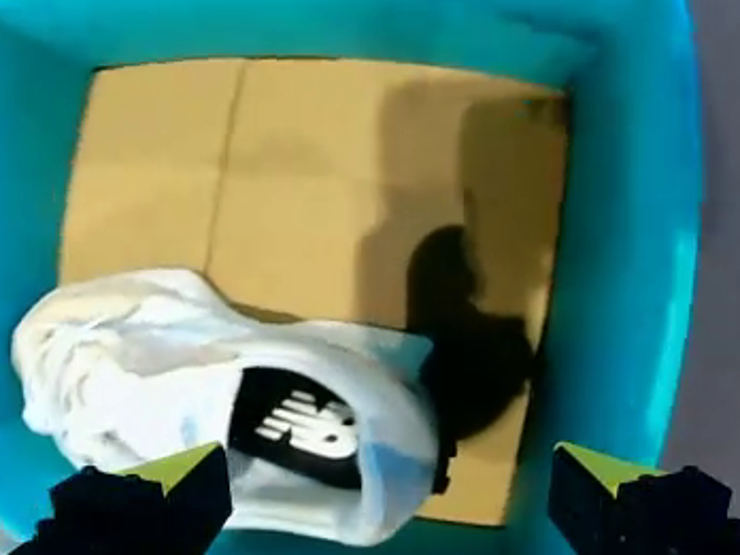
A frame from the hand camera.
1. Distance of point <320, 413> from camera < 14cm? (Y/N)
N.
